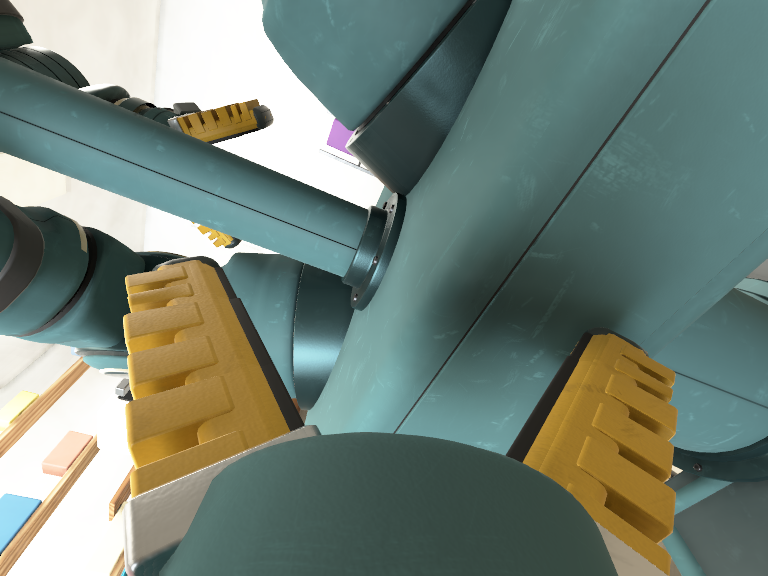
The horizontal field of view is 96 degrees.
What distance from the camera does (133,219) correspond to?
3596mm

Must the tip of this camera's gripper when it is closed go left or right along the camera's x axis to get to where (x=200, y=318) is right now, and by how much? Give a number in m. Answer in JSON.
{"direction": "left", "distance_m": 0.047}

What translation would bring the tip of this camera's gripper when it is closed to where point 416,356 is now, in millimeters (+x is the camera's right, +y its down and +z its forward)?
(8, 13, 22)

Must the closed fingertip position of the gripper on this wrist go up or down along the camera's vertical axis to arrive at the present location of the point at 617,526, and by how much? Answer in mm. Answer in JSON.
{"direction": "down", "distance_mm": 24}

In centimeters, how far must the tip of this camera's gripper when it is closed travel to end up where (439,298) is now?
2.1

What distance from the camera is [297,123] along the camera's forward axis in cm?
330.7

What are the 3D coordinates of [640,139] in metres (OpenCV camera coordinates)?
(0.068, -0.040, 0.093)

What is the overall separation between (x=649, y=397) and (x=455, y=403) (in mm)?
78

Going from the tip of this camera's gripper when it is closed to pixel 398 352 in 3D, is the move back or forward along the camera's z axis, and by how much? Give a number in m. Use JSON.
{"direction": "forward", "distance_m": 0.027}

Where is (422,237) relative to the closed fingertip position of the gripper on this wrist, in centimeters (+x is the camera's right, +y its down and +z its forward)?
(1.3, -3.8, 4.7)

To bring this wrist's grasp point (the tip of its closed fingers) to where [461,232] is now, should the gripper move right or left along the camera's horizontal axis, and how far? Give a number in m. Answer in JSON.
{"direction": "right", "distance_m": 0.022}

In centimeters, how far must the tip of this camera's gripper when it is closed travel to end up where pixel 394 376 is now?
3.8

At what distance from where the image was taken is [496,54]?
0.15 meters

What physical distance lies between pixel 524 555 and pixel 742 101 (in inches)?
4.67

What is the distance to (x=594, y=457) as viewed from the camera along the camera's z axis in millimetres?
66

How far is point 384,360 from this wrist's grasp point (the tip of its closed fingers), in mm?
41

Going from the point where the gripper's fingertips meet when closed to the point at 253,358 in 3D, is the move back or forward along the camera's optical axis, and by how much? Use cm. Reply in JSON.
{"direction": "back", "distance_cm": 4.2}

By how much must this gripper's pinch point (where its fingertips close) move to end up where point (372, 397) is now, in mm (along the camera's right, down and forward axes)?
(-10, 36, 41)

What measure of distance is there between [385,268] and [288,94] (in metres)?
3.55

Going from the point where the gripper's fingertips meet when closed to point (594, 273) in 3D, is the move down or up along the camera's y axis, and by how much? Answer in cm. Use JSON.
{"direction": "up", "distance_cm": 1.9}
